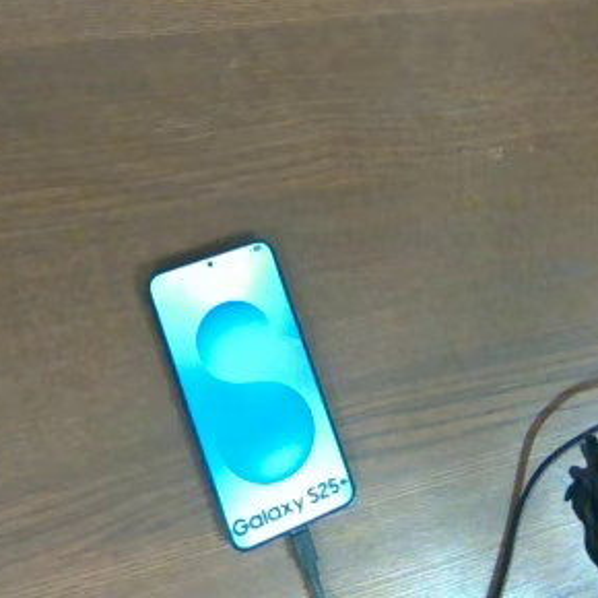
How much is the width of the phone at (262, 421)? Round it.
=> 3 inches
